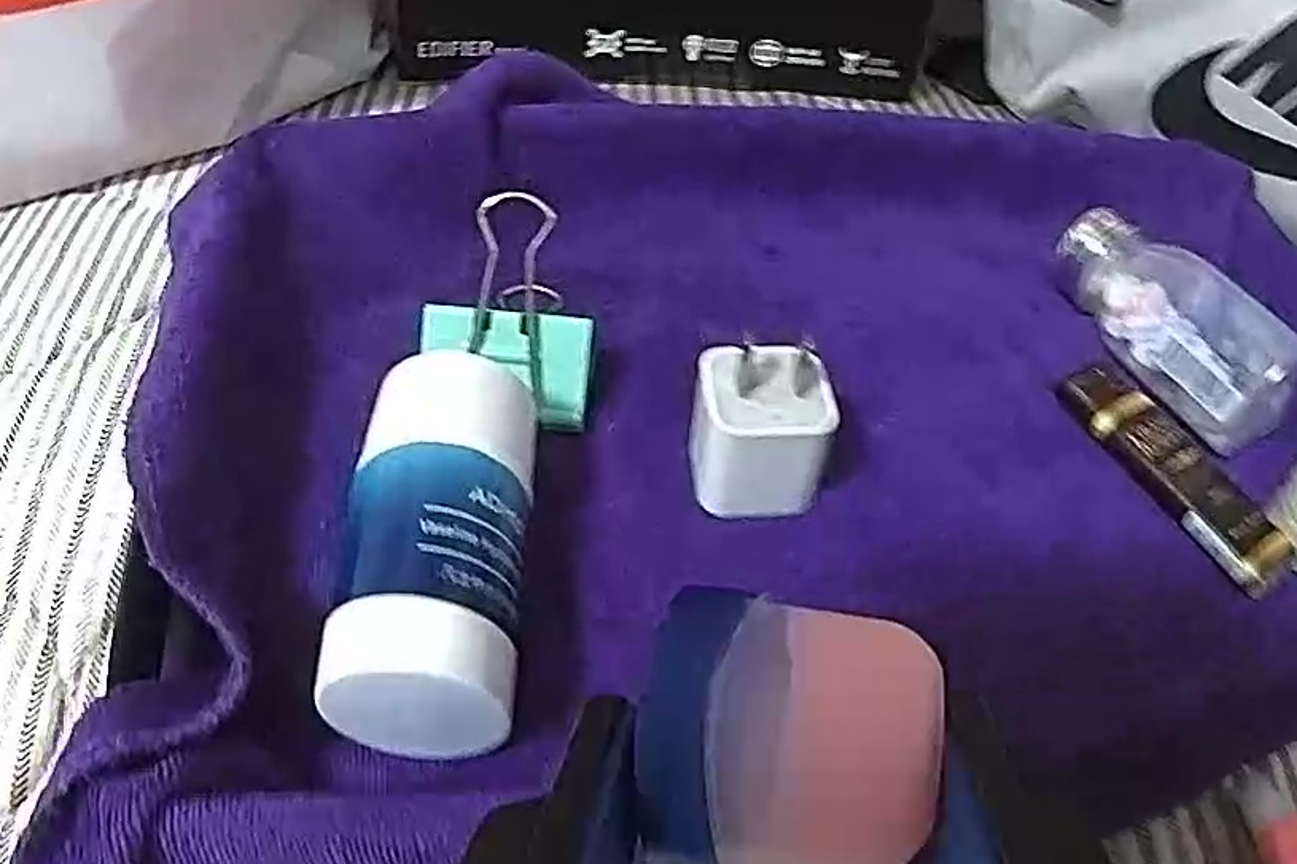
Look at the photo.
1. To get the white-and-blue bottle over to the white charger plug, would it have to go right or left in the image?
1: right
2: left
1: right
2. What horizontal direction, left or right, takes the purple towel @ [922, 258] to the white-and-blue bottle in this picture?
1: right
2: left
2: left
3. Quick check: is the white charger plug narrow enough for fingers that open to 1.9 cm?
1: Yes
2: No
2: No
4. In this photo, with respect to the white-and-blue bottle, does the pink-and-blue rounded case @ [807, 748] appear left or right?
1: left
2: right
2: right
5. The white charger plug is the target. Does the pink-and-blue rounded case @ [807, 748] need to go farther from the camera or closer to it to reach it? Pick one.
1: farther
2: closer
1: farther
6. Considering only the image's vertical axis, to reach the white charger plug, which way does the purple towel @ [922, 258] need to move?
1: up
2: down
2: down
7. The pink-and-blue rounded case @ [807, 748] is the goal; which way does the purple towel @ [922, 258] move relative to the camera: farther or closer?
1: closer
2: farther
1: closer
